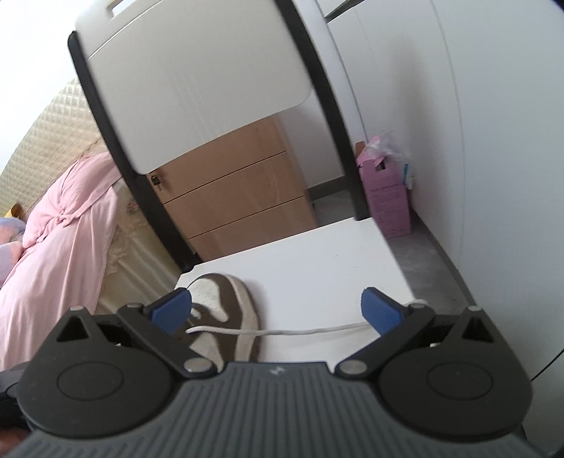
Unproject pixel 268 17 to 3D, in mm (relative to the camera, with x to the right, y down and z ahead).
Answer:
(-9, -266, 254)

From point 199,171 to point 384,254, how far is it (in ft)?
1.825

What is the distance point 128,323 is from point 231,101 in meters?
0.316

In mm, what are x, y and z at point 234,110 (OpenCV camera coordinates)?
(-55, -155, 323)

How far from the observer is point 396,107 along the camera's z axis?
604 mm

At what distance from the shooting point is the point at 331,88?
291 millimetres

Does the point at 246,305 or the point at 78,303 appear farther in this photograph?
the point at 78,303

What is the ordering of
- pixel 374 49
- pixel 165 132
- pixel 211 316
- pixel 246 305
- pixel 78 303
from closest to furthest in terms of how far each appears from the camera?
pixel 211 316, pixel 246 305, pixel 165 132, pixel 78 303, pixel 374 49

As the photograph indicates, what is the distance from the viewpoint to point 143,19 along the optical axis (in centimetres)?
25.3

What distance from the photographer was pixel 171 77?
11.84 inches

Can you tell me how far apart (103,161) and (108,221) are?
24.4 centimetres

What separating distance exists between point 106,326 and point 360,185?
345 mm

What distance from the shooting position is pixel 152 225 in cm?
41.3

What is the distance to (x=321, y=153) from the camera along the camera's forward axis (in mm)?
1141

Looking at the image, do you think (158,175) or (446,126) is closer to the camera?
(446,126)

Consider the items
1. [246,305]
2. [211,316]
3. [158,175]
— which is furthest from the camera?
[158,175]

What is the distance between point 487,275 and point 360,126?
85.3cm

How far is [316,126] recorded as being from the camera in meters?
1.067

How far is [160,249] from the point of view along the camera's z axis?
83.2cm

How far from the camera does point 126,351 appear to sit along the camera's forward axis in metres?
0.058

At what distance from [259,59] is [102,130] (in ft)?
0.880

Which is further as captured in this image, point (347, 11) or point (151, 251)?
point (151, 251)

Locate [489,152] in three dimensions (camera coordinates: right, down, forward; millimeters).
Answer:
(329, -116, 294)
